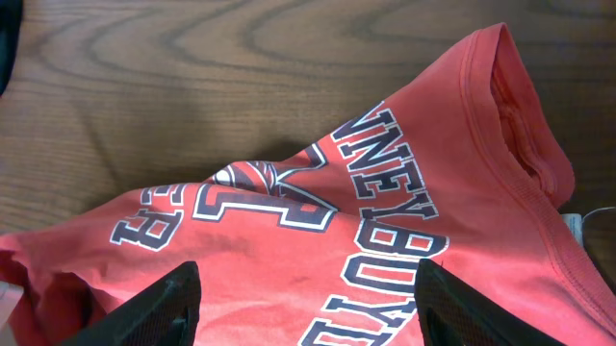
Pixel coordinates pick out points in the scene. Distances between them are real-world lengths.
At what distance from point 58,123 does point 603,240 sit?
1.637 feet

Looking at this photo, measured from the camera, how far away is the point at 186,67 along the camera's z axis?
12.27 inches

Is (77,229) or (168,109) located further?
(168,109)

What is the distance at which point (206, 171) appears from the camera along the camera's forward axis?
28.4 cm

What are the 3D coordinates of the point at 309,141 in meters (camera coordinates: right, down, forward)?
(0.004, -0.025, 0.263)

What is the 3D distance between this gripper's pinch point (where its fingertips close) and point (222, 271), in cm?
12.1

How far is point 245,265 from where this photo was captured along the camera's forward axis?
198 millimetres

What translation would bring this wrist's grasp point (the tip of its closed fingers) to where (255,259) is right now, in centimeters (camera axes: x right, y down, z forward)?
(-3.1, 2.0, 10.2)

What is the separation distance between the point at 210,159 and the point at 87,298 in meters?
0.157

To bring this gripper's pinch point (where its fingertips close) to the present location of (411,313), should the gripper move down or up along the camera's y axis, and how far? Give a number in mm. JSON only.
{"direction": "down", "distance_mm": 48}

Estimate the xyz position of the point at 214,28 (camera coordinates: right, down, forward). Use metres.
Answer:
(-0.091, -0.144, 0.311)

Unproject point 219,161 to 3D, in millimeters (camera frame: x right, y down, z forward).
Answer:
(-77, -9, 282)

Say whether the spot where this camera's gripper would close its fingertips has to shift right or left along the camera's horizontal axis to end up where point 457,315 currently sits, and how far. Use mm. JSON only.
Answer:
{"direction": "right", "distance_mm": 35}

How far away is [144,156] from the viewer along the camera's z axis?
30.6 cm

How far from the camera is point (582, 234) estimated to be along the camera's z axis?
0.658 ft

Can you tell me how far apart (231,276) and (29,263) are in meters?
0.171

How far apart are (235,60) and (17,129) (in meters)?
0.281

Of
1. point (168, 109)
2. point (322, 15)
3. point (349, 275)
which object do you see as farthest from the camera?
point (168, 109)

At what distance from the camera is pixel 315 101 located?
0.879 feet

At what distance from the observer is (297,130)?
267 millimetres

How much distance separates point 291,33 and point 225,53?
2.65 inches

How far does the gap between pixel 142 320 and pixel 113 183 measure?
11.58 inches

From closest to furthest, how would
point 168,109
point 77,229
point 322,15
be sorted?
point 77,229 < point 322,15 < point 168,109

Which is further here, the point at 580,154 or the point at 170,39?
the point at 170,39

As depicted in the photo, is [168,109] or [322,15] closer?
[322,15]

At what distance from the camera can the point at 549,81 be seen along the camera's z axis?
22.2 centimetres

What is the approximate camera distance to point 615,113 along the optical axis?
0.682 ft
